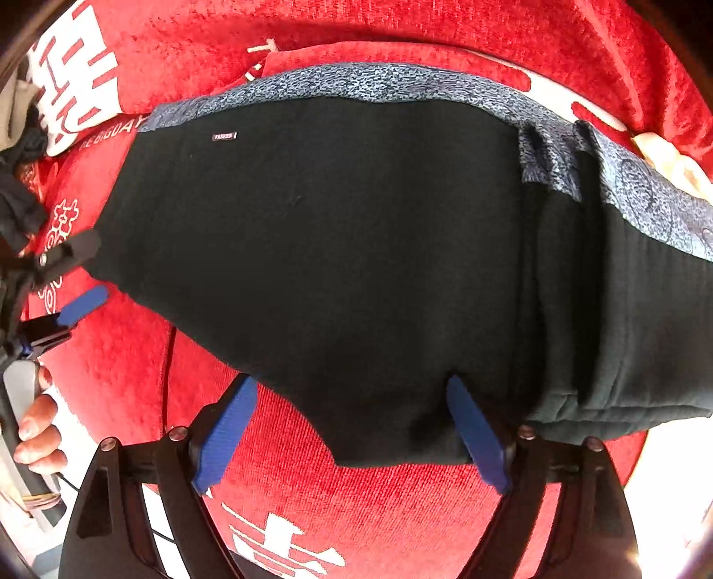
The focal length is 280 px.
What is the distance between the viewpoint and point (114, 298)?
0.179 m

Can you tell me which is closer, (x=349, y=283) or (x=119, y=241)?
(x=349, y=283)

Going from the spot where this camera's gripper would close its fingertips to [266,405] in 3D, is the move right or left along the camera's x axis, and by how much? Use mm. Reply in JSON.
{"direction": "left", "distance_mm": 48}

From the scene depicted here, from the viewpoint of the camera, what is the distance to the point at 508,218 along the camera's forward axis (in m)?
0.104

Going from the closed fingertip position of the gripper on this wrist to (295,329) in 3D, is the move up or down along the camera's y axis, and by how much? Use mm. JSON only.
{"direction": "up", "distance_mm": 24}

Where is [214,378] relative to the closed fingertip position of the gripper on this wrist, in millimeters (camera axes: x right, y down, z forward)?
(-88, 12, 26)

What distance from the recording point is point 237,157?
0.451 ft

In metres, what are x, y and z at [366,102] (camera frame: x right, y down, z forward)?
(0.009, -0.110, 0.121)

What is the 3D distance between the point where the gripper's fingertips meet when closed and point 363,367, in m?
0.017

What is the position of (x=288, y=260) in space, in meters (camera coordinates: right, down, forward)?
(-0.029, -0.020, 0.126)

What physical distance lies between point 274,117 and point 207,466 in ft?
0.574

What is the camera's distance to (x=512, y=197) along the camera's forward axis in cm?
10.3

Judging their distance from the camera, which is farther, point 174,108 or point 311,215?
point 174,108

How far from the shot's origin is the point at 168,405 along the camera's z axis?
0.167m

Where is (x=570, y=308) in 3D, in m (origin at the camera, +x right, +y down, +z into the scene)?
(0.094, 0.003, 0.089)

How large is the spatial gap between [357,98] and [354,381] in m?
0.147

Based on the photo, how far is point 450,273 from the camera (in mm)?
108

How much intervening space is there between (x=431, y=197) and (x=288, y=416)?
0.425ft

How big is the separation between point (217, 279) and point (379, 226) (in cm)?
8.8

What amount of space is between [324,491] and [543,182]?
19.6 centimetres

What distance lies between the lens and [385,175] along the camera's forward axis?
0.117 m

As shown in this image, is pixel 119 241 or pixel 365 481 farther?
pixel 119 241

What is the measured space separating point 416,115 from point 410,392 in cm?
13.4

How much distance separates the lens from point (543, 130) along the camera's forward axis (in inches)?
3.58

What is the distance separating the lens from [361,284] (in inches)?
4.64
